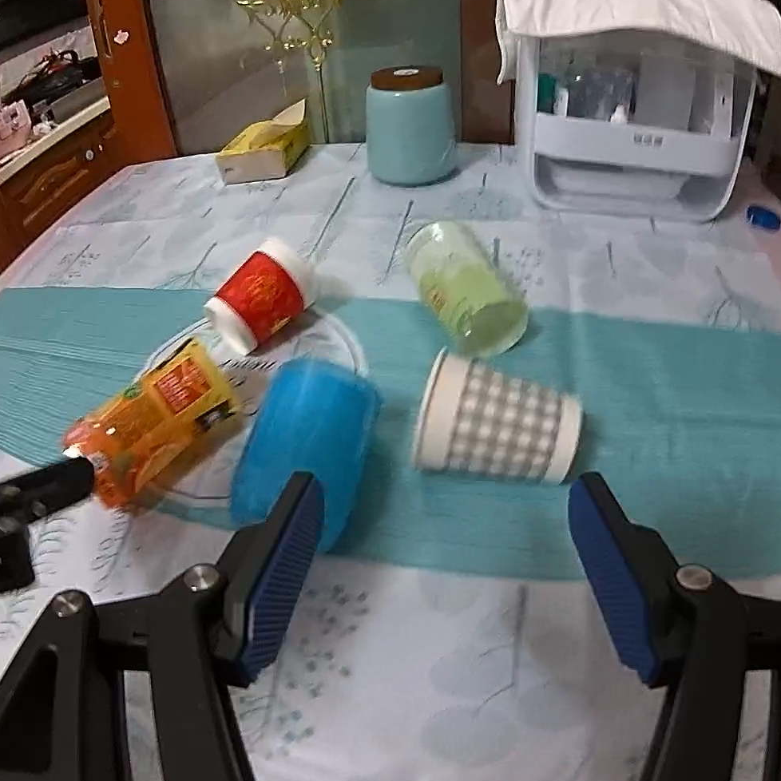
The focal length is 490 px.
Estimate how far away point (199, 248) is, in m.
0.496
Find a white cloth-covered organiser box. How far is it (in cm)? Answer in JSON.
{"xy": [636, 139], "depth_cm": 42.9}
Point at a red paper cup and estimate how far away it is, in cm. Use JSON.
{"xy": [261, 295], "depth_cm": 34.9}
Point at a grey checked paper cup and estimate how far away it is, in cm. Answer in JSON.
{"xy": [497, 418], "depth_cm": 25.5}
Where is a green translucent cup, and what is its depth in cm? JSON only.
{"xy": [469, 291], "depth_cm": 33.6}
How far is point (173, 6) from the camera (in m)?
0.560
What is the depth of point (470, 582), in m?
0.246
